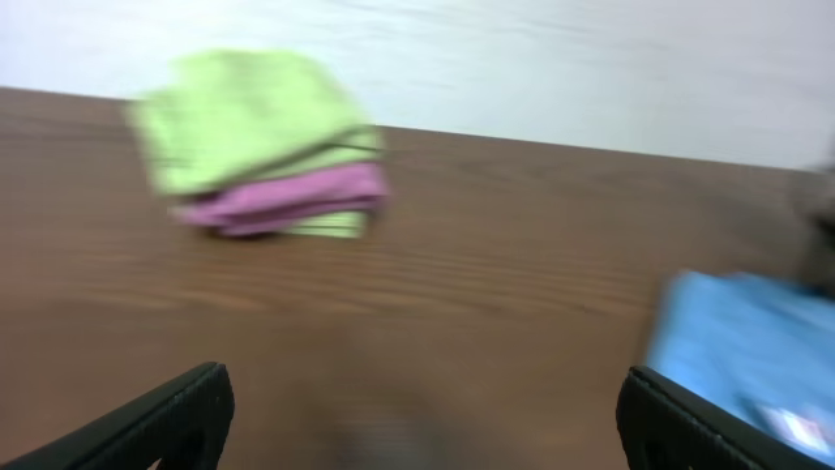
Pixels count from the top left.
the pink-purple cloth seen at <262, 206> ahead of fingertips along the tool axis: 0.220 meters
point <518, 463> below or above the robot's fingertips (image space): below
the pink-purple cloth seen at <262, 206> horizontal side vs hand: left
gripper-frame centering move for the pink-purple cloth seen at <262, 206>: 0.117 meters to the left, 0.047 meters down
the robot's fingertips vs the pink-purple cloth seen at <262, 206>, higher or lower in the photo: lower
